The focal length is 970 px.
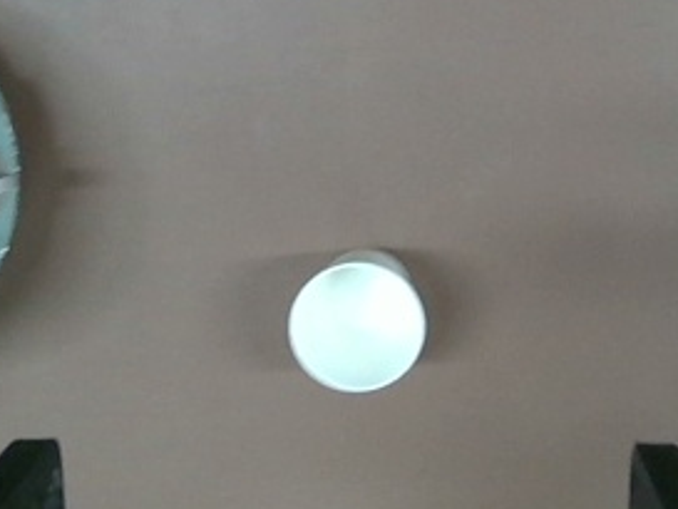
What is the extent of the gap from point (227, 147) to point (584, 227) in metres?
0.24

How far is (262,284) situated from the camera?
65.6cm

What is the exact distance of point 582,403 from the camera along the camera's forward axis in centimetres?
65.5

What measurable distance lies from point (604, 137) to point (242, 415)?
0.31 meters

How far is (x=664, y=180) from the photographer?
616 millimetres

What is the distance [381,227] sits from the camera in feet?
2.10

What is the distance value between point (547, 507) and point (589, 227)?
19.6 cm

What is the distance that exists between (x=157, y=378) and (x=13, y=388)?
0.327 feet

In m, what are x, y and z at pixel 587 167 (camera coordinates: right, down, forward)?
(0.163, -0.057, 0.619)

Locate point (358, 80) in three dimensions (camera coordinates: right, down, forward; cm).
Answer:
(1.3, -11.3, 61.9)

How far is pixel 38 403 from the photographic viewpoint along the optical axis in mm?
688

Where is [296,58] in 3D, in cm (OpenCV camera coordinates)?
(-2.7, -12.8, 61.9)

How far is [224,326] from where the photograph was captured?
2.180ft

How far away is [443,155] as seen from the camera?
625 mm

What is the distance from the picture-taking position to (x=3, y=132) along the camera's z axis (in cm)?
59.0

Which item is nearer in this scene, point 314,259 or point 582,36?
point 582,36

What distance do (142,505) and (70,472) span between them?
54mm

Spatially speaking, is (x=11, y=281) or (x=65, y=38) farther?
(x=11, y=281)

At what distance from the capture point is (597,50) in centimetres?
60.1

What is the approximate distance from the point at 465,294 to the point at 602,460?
14.9 cm
